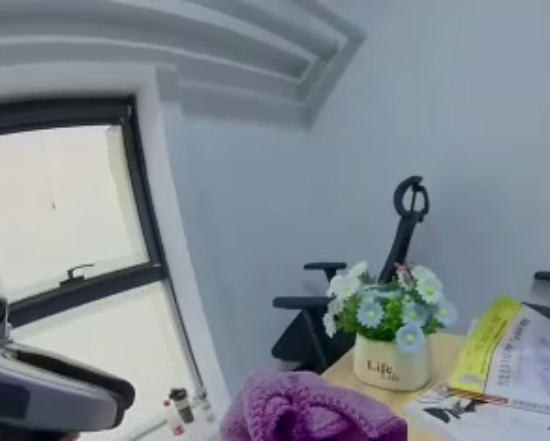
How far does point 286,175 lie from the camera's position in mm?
1757

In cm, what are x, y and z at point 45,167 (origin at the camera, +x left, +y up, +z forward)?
(102.8, 29.8, 114.9)

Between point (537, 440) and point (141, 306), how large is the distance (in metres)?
1.527

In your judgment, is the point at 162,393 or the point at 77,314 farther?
the point at 162,393

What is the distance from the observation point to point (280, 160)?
1.750m

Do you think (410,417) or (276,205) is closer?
(410,417)

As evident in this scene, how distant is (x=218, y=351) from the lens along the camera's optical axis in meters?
1.245

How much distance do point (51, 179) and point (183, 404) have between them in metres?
1.253

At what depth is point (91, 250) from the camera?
1239 millimetres

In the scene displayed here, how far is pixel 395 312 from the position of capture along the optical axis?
32.8cm

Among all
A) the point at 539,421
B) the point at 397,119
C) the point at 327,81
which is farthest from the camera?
the point at 327,81

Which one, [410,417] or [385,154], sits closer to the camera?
[410,417]

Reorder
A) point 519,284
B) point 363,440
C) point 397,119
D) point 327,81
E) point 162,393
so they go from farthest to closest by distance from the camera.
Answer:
point 327,81
point 397,119
point 162,393
point 519,284
point 363,440

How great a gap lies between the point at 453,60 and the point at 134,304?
200.7cm

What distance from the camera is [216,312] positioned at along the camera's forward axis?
128.2cm

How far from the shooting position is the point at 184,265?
1.276m

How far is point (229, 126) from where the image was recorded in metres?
1.553

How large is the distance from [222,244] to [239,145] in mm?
555

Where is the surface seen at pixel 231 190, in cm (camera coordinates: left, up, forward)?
(21.8, 15.5, 148.4)

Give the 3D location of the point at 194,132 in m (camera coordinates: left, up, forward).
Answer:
(0.384, 0.434, 1.398)

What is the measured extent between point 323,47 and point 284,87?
1.141 feet

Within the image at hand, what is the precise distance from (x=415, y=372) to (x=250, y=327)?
3.845ft

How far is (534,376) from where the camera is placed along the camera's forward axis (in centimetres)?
25.4
